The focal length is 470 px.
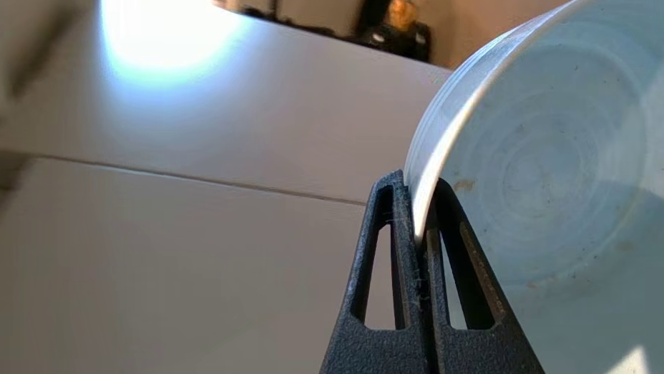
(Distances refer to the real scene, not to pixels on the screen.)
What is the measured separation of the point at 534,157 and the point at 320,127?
1.029 feet

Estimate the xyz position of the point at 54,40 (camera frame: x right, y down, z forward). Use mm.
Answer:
(-275, -145, 494)

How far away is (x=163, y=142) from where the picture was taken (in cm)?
39.2

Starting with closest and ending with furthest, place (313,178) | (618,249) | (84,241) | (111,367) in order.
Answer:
(618,249) → (111,367) → (84,241) → (313,178)

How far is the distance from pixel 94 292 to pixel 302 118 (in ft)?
0.830

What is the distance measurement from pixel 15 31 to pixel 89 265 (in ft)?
0.839

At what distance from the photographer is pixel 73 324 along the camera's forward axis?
0.257m

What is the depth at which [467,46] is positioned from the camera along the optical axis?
48.95 inches

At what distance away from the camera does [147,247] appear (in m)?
0.305

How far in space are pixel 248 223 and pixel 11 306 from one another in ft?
0.474

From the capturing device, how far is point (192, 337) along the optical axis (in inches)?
10.55

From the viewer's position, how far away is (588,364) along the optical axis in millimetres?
161

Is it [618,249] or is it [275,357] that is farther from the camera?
[275,357]

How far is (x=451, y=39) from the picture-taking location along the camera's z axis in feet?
4.310

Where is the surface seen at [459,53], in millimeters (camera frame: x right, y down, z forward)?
(353, -367, 1275)

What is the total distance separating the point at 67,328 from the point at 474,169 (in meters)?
0.228

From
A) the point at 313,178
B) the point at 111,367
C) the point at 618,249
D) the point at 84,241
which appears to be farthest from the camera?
the point at 313,178

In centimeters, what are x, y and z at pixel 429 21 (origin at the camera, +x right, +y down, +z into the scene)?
(30.8, -51.6, 146.3)

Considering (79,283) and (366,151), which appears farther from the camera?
(366,151)

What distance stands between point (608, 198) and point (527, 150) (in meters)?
0.045

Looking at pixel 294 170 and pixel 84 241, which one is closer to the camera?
pixel 84 241

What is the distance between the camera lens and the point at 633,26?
0.432ft

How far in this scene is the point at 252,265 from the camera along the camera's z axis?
31.8 centimetres
